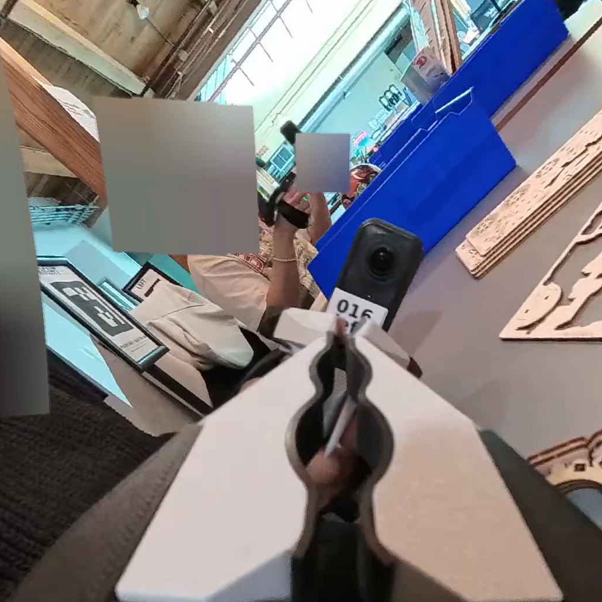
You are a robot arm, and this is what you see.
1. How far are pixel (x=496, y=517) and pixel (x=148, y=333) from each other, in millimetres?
1145
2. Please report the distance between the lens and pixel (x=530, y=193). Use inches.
17
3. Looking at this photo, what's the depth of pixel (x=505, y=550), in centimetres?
6
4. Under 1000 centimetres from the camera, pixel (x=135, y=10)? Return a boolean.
True
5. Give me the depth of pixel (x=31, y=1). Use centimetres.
400
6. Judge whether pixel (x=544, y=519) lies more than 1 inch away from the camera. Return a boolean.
True
